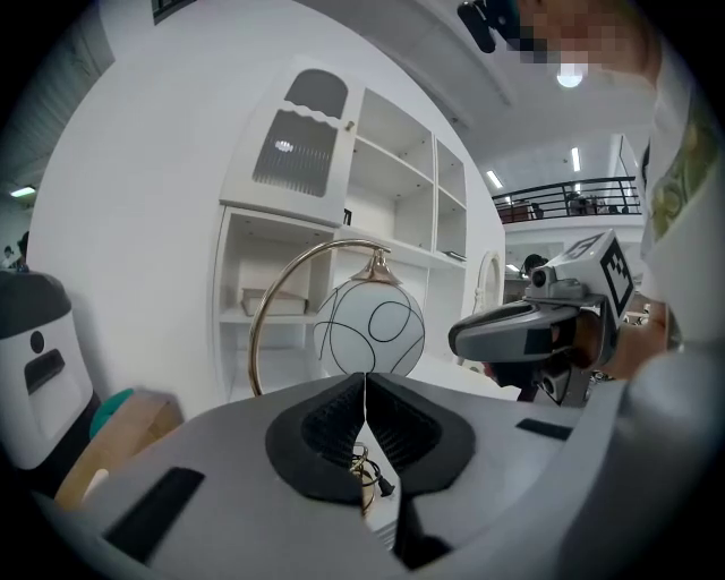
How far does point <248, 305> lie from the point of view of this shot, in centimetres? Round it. Approximately 35 centimetres.
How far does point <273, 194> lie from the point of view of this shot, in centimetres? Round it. Approximately 34 centimetres.
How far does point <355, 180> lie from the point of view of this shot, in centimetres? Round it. Approximately 69 centimetres.
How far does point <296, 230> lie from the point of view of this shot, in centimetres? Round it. Approximately 44 centimetres.
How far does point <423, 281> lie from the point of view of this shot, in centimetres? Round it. Approximately 99 centimetres.
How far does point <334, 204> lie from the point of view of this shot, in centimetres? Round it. Approximately 42 centimetres.
